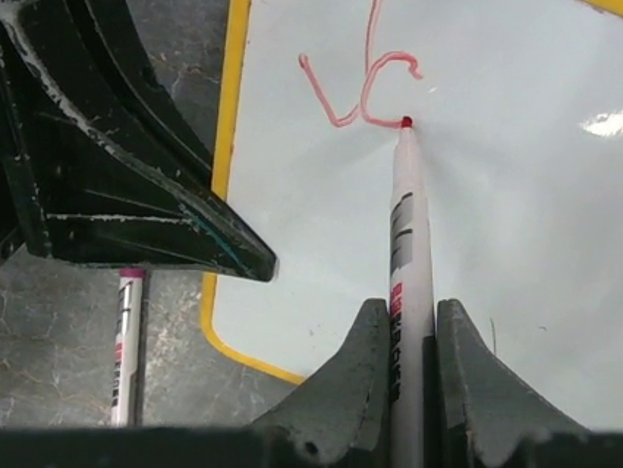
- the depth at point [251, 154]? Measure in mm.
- about 221 millimeters
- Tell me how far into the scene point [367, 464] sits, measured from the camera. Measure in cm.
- about 7.1 centimeters
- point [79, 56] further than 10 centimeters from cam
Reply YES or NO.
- YES
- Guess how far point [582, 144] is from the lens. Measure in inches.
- about 6.8 inches
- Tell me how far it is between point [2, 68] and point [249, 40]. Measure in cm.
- about 7.0 centimeters
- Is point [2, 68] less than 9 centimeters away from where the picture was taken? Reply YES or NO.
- NO
